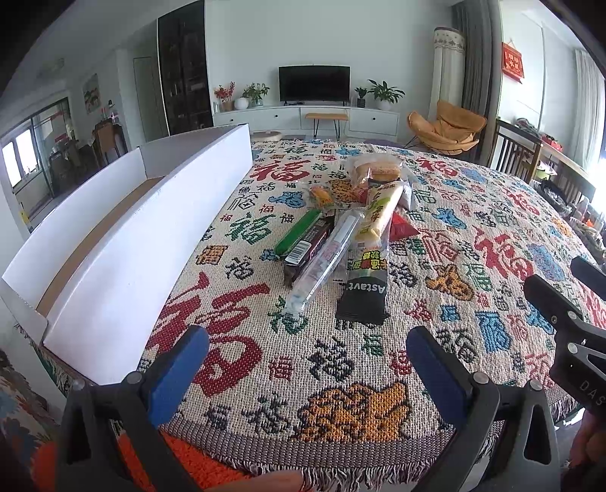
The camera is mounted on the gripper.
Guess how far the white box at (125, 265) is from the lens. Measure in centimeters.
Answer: Close to 15.1cm.
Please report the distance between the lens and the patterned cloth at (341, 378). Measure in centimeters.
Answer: The camera is 16.2cm from the patterned cloth at (341, 378).
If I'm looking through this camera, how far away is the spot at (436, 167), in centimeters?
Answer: Around 49.7cm.
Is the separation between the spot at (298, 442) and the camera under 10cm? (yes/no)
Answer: No
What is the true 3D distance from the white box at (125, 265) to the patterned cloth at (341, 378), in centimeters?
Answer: Around 19.8cm.
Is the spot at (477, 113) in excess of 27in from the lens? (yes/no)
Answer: Yes
